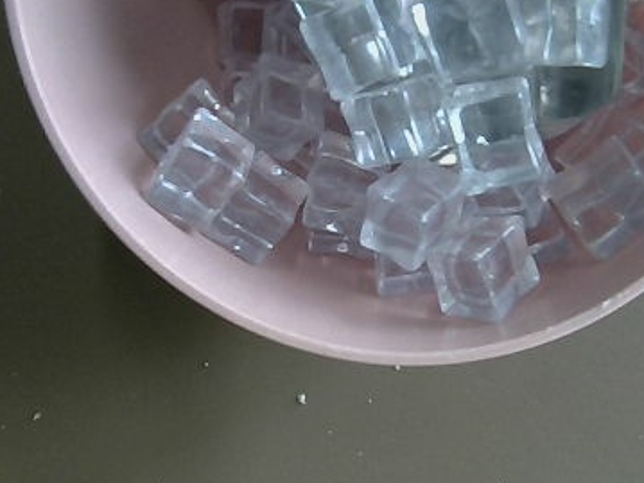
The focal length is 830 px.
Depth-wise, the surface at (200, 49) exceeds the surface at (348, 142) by 43 mm.
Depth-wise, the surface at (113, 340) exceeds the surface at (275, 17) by 50 mm.
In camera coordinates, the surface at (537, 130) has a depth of 220 mm.
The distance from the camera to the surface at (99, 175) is 217 mm.
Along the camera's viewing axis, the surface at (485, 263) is 227 mm out.
